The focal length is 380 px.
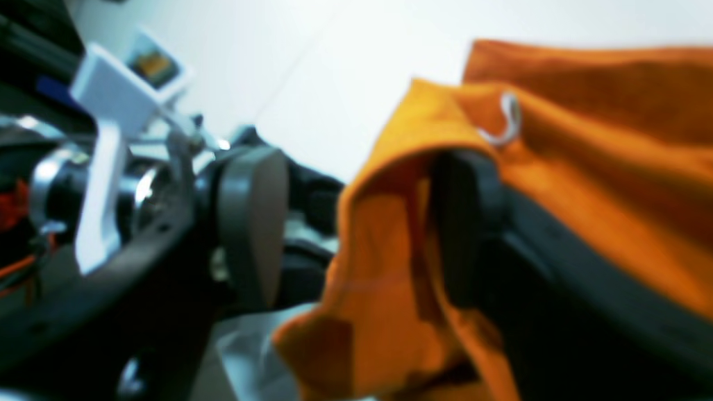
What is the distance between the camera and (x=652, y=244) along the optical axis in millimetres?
146

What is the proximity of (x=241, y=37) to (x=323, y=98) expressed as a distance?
5.52 inches

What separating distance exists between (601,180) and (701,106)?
0.045 m

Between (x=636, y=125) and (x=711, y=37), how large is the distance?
48 mm

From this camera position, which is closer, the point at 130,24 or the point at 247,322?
the point at 247,322

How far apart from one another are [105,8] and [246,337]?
0.598 meters

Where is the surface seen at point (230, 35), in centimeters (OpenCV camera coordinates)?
(-12.0, -15.8, 36.1)

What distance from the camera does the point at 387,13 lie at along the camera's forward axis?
260 mm

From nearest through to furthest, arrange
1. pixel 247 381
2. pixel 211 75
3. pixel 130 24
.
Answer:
pixel 247 381 < pixel 211 75 < pixel 130 24

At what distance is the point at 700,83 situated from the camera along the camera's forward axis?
0.146 meters

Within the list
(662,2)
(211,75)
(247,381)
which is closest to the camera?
(662,2)

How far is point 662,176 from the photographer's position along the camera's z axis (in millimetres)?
144

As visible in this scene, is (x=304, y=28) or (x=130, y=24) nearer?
(x=304, y=28)

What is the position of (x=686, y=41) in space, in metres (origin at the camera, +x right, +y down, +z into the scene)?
(0.143, -0.069, 0.162)

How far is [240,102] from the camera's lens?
1.062 ft

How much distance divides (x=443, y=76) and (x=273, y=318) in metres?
0.183

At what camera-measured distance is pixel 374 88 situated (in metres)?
0.248

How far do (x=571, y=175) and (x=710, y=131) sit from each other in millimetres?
51

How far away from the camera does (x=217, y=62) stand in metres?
0.360

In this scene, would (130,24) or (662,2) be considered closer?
(662,2)

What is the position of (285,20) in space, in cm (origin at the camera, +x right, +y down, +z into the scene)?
(-6.0, -15.3, 32.2)

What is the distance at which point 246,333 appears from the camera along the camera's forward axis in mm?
252

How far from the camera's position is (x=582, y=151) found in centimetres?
16.2
